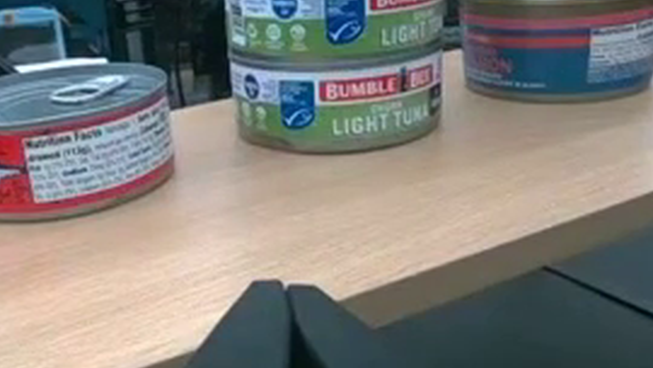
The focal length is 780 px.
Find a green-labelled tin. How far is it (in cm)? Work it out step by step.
Position in the image: (344, 105)
Opposite edges: (236, 109), (439, 99)
Apparent span = √((439 - 236)² + (109 - 99)²) = 203 px
Physical span ≈ 7.7 cm
Distance from the camera = focal length × physical span / apparent span = 780 × 7.7 / 203 = 29.6 cm
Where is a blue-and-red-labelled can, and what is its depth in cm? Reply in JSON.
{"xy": [559, 49], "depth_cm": 31.2}
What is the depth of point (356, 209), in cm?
23.8
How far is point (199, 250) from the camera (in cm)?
22.0
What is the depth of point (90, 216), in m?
0.252
